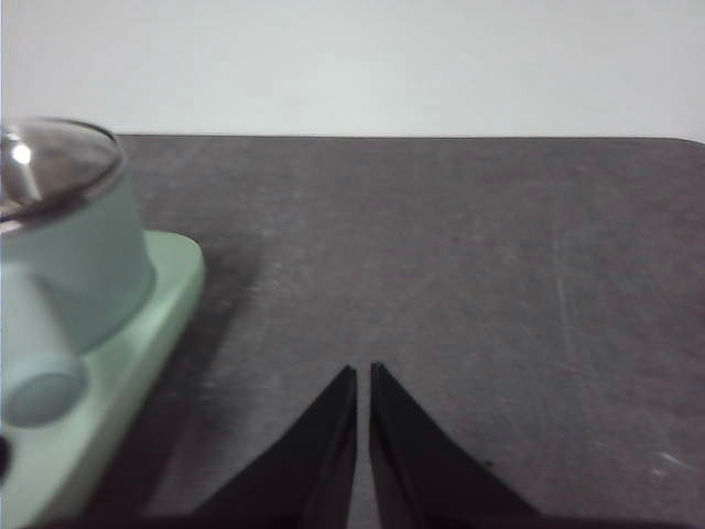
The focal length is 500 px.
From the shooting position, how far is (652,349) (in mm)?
354

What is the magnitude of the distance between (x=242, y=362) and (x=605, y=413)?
0.775 feet

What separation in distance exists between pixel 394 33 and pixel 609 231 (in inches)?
14.58

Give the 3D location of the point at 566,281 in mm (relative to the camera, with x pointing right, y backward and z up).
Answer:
(174, -422, -16)

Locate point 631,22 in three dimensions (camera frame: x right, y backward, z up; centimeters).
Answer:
(33.9, -62.5, 30.2)

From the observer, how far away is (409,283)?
419 mm

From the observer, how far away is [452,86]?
0.679 meters

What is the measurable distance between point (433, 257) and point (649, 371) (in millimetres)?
191

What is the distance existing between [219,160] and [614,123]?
1.773 ft

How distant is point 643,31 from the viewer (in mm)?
630

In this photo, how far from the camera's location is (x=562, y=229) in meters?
0.494

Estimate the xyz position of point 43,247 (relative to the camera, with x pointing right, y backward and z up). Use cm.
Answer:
(-15.0, -23.5, 0.7)

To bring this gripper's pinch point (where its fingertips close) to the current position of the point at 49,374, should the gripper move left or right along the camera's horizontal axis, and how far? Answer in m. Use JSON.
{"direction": "left", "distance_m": 0.111}

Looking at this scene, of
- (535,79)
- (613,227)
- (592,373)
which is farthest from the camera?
(535,79)

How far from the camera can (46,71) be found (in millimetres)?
697

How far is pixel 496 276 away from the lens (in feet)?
1.405

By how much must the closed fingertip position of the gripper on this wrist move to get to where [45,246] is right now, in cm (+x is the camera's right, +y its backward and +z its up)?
(-15.0, -11.3, 3.8)

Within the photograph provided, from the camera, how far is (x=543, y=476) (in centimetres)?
27.2

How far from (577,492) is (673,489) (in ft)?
0.172

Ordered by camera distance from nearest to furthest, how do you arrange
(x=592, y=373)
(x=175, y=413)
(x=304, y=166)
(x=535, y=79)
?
(x=175, y=413)
(x=592, y=373)
(x=304, y=166)
(x=535, y=79)

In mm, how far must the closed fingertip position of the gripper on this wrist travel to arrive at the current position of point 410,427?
35

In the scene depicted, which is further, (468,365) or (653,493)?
(468,365)

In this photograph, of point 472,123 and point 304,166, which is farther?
point 472,123

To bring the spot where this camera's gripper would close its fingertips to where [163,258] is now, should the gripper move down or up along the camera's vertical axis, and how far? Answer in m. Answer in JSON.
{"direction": "up", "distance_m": 0.033}

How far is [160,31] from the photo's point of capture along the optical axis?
26.19 inches

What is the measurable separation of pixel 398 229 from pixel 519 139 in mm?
316

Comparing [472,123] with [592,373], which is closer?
[592,373]
